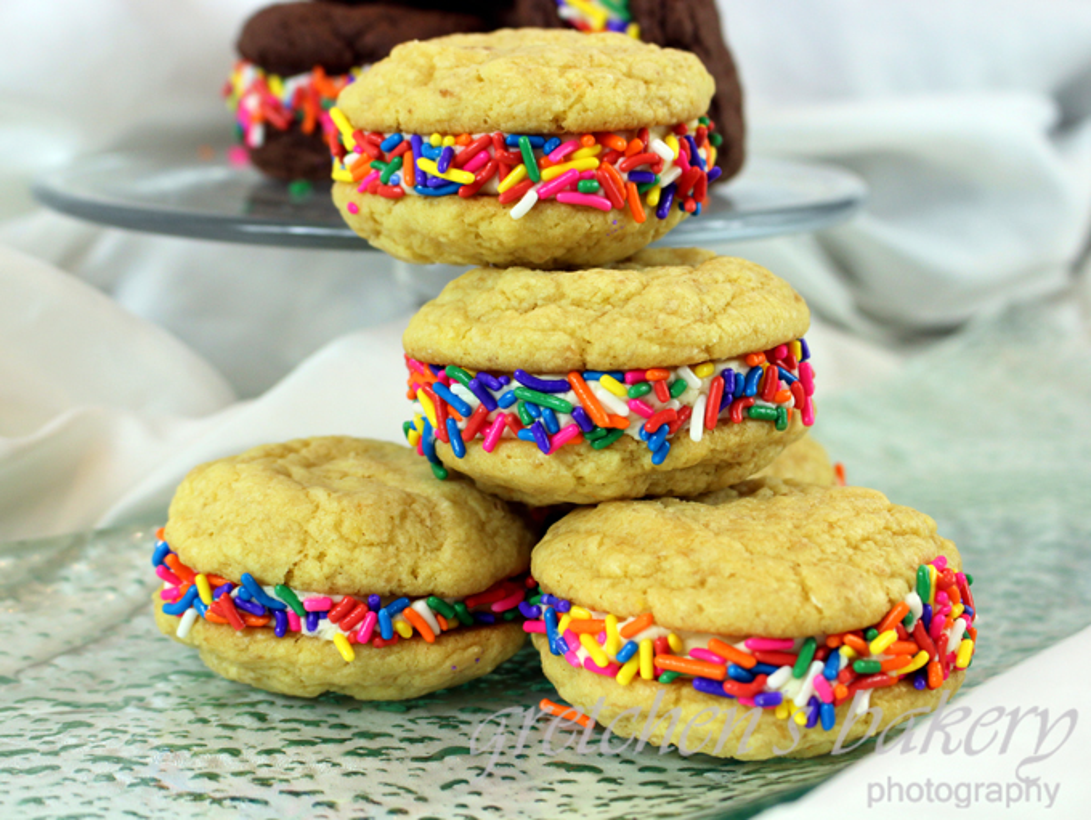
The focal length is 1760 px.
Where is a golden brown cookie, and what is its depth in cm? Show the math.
Position in the image: (751, 617)
Opposite edges: (527, 626), (973, 617)
Size in pixels = sqrt((973 - 527)**2 + (626 - 617)**2) = 446 px
True size ~ 6.7 cm
Distance = focal length * true size / size in pixels = 1760 * 6.7 / 446 = 26.4 cm
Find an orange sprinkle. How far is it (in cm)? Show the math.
Position in the image: (692, 666)
Opposite edges: (655, 660), (725, 673)
Size in pixels = sqrt((725 - 655)**2 + (673 - 660)**2) = 71 px
True size ~ 1.1 cm
Distance = focal length * true size / size in pixels = 1760 * 1.1 / 71 = 27.3 cm
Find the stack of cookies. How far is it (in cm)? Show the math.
Position in the image: (570, 435)
Opposite edges: (339, 101), (788, 750)
Size in pixels = sqrt((788 - 339)**2 + (750 - 101)**2) = 789 px
True size ~ 12.5 cm
Distance = focal length * true size / size in pixels = 1760 * 12.5 / 789 = 27.9 cm
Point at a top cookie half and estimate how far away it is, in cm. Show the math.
Position in the image: (530, 84)
Opposite edges: (340, 97), (713, 81)
Size in pixels = sqrt((713 - 340)**2 + (97 - 81)**2) = 373 px
True size ~ 5.9 cm
Distance = focal length * true size / size in pixels = 1760 * 5.9 / 373 = 27.8 cm
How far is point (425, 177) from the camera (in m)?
0.282
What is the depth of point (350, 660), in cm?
27.9
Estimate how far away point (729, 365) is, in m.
0.274
